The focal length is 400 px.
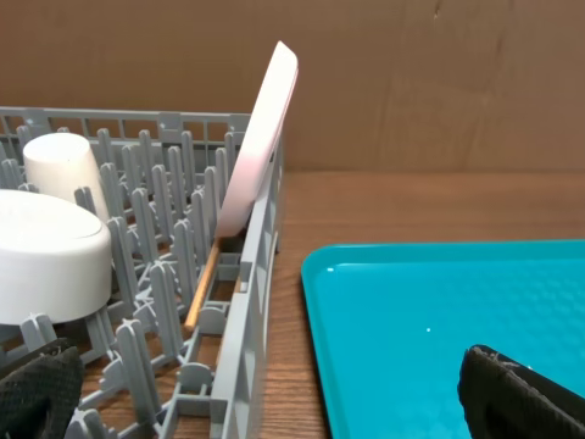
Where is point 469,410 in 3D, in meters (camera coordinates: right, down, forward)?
(0.041, 0.045, 0.094)

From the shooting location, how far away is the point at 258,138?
282 mm

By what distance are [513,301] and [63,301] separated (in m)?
0.370

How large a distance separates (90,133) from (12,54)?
14.9 centimetres

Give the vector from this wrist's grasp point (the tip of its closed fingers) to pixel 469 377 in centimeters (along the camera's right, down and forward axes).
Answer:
(4.7, 0.3, -0.1)

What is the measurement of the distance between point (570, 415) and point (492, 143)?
635 millimetres

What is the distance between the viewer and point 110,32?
51.6 cm

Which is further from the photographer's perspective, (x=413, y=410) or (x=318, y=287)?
(x=318, y=287)

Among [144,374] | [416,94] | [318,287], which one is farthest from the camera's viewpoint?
[416,94]

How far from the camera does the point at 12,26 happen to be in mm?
509

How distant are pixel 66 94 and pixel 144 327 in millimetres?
430

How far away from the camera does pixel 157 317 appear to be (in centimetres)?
26.5

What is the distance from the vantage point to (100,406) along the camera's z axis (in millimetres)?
259

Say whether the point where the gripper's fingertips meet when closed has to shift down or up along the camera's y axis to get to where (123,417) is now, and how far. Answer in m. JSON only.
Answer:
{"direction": "down", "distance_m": 0.096}

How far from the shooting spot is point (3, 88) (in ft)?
1.814

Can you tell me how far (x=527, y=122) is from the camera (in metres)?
0.609

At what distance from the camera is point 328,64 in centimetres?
54.5

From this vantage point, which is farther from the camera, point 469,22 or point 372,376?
point 469,22

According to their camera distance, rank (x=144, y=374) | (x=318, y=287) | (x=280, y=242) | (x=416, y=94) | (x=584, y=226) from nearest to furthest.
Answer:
(x=144, y=374) → (x=318, y=287) → (x=280, y=242) → (x=584, y=226) → (x=416, y=94)

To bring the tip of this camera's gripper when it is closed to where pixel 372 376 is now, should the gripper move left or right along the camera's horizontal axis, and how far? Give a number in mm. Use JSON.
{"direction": "right", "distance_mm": 64}

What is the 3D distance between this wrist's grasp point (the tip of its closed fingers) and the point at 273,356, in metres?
0.224

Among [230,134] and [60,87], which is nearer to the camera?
[230,134]

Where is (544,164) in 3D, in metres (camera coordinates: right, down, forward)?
(0.402, -0.089, 0.649)

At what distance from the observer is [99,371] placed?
0.928 ft

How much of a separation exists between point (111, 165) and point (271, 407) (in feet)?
0.909

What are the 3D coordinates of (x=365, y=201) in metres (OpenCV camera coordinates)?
(0.097, -0.024, 0.542)

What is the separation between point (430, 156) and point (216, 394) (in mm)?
557
